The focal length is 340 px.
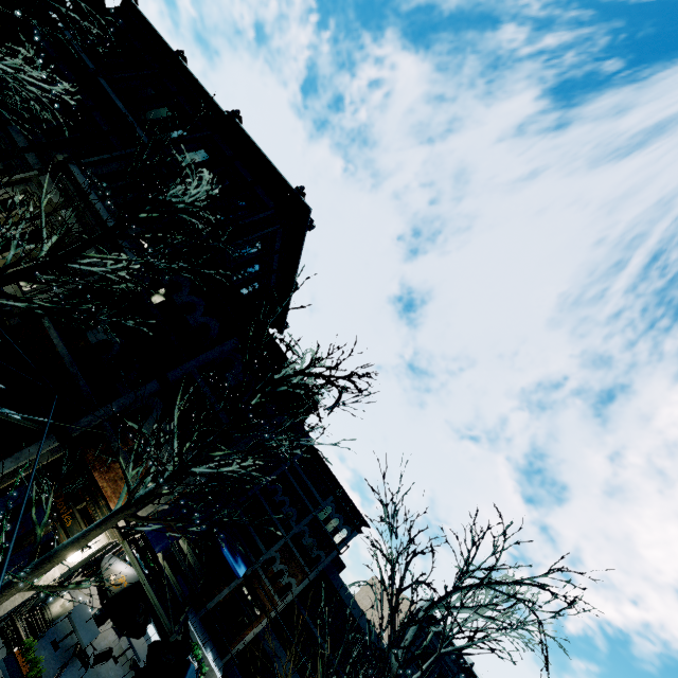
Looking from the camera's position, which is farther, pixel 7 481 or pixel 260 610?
pixel 260 610

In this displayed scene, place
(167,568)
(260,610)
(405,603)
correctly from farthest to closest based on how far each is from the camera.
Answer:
(405,603), (260,610), (167,568)

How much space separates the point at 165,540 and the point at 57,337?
693 centimetres

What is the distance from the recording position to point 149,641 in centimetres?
1526

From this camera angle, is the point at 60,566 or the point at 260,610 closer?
the point at 60,566

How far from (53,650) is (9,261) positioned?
11.0m

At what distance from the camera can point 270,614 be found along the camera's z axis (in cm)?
2194

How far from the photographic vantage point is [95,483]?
9.08 m

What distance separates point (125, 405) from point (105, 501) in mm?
2587

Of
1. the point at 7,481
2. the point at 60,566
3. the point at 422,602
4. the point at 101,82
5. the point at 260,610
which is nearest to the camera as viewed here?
the point at 60,566

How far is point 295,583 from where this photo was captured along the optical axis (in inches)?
912

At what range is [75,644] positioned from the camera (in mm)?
10234

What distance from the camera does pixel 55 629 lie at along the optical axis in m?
10.4

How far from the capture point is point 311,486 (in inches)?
1022

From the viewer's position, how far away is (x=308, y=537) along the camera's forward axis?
2450cm

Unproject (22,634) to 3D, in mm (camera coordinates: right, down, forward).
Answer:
(-7178, 6697, 7695)

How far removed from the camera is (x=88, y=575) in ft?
44.4

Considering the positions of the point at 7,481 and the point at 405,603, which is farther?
the point at 405,603

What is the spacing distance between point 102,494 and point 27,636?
3.31 m

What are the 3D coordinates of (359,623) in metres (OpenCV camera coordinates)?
(1.52, 20.92, 24.94)

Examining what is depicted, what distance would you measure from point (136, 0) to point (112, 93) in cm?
740

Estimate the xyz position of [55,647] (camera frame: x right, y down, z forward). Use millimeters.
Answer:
(-8333, 9081, 9969)

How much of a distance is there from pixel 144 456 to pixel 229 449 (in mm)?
2474
